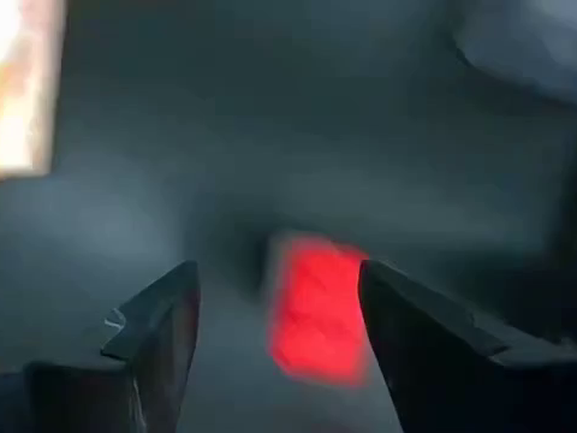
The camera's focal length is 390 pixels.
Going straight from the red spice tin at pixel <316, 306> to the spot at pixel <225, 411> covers one hundred thirty-six millimetres.
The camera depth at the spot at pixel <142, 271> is two hundred seventy-three millimetres.
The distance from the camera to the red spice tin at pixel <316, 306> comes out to two hundred seven millimetres.
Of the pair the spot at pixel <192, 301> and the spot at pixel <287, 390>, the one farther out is the spot at pixel <287, 390>.
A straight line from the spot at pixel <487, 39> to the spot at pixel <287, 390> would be two hundred eighty-six millimetres long.
